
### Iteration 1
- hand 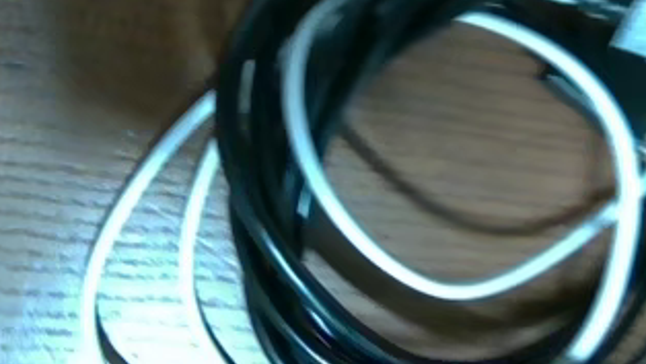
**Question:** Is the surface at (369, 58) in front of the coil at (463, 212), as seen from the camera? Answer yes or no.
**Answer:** yes

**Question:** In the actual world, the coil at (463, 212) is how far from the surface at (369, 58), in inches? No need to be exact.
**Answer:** Around 2 in.

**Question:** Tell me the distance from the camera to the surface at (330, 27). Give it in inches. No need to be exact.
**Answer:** 5 in or so.

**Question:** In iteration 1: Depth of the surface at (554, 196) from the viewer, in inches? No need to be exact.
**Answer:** 6 in.


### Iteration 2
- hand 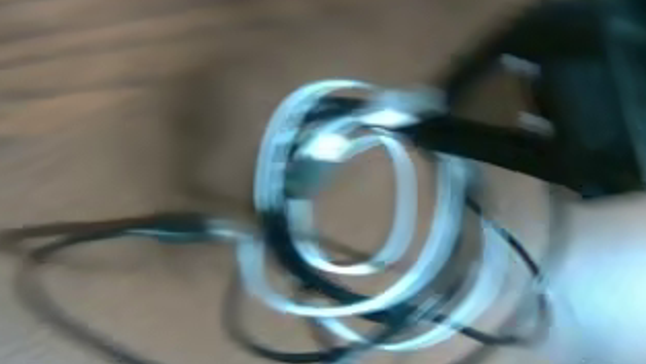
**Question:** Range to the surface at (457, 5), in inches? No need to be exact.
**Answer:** Roughly 20 in.

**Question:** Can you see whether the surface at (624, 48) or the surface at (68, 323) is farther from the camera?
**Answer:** the surface at (68, 323)

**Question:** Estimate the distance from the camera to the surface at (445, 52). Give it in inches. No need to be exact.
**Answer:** Estimated at 19 in.

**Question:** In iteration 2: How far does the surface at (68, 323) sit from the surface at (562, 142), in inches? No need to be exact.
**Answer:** The distance is about 9 in.

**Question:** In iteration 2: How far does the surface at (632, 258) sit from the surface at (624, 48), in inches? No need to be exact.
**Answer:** Estimated: 17 in.


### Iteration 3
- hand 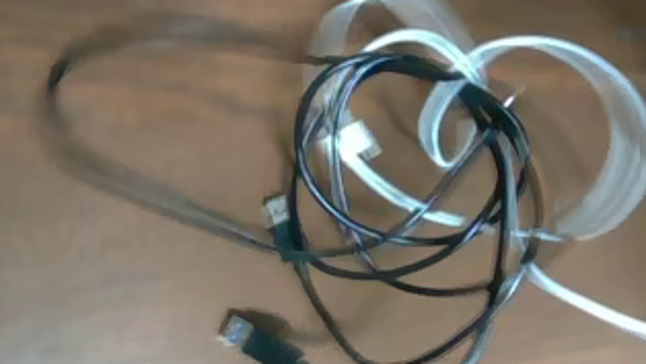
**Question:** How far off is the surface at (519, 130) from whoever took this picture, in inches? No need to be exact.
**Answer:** The depth is 16 in.

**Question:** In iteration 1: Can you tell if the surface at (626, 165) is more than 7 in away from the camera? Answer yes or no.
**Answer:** no

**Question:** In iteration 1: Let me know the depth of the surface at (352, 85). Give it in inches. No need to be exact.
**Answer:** The surface at (352, 85) sits about 5 in away.


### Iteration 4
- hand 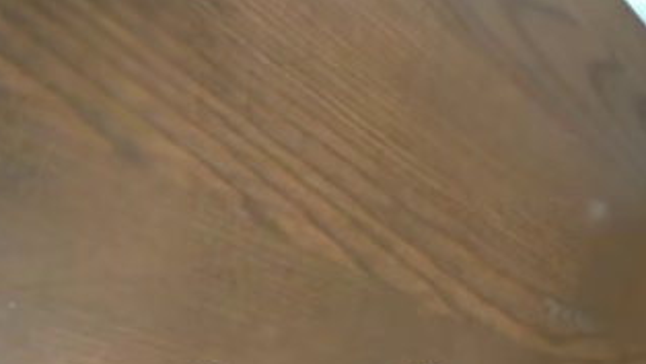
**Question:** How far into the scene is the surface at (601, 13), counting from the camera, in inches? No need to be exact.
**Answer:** I'd say 24 in.

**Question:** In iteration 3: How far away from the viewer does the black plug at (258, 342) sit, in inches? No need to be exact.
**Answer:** The depth is 13 in.

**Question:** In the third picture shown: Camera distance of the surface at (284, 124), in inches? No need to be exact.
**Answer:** Close to 14 in.

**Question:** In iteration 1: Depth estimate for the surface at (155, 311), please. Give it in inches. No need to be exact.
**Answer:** Close to 6 in.

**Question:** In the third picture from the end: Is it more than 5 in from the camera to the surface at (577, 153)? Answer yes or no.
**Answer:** yes

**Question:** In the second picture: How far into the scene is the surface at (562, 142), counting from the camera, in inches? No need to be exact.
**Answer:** Roughly 8 in from the viewpoint.

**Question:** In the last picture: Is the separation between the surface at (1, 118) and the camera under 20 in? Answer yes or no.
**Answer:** yes

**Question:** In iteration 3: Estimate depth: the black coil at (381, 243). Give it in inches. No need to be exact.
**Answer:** The depth is 15 in.

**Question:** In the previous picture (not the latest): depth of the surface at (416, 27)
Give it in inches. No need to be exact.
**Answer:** It's 16 in away.

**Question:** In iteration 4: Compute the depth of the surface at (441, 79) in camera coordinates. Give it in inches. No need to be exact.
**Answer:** Looks like 19 in.

